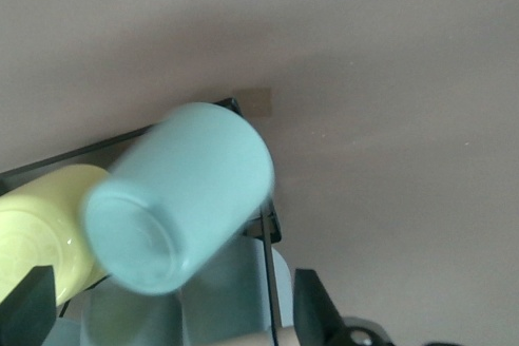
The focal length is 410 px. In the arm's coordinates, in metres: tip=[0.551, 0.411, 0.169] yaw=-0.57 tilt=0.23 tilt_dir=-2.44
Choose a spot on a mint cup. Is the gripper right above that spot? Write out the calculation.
Mint cup: pixel (176, 197)
Where the gripper would land: (182, 255)
Gap right in the image ~ -0.003 m
Gap up in the image ~ 0.022 m
Image right, in the arm's axes = (cos(yaw), sin(yaw)) = (cos(-0.57), sin(-0.57)) = (0.842, -0.540)
Image up, in the arm's axes = (-sin(yaw), cos(yaw)) = (0.540, 0.842)
Move = gap right * image right + gap up * image up = -0.003 * (0.842, -0.540) + 0.022 * (0.540, 0.842) = (0.009, 0.020) m
Target = tip + move = (0.551, 0.411) + (0.009, 0.020) = (0.560, 0.431) m
Length of the move = sqrt(0.009**2 + 0.020**2) = 0.022 m
Lined up (within 0.02 m)? 0.022 >= 0.02, so no
